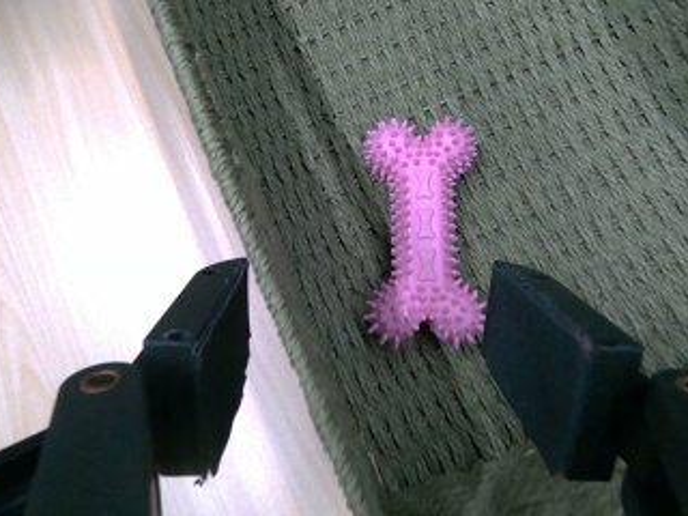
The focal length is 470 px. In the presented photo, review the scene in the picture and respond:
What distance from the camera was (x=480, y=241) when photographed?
25.7 centimetres

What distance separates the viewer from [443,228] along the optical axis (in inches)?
9.08

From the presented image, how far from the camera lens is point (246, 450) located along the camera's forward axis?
0.814ft

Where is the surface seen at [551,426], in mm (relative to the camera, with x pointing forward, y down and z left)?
(78, 28, -34)

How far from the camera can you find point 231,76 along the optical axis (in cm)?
28.2

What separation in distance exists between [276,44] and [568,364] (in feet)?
0.882

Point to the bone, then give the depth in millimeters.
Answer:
(424, 231), 229 millimeters

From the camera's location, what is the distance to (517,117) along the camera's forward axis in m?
0.269

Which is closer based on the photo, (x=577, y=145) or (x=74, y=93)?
(x=577, y=145)

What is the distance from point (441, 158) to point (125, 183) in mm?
187

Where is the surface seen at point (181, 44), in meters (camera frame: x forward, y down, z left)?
(0.159, -0.074, 0.056)

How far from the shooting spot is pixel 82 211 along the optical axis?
277 millimetres

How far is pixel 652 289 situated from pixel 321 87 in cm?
21.2

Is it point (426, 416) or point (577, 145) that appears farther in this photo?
point (577, 145)

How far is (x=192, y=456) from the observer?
0.234ft

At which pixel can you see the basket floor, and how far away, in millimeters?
[620, 162], 261 millimeters

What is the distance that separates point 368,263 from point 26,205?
0.705 ft

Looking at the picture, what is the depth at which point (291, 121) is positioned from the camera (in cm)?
27.5

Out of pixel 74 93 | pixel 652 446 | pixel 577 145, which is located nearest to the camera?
pixel 652 446
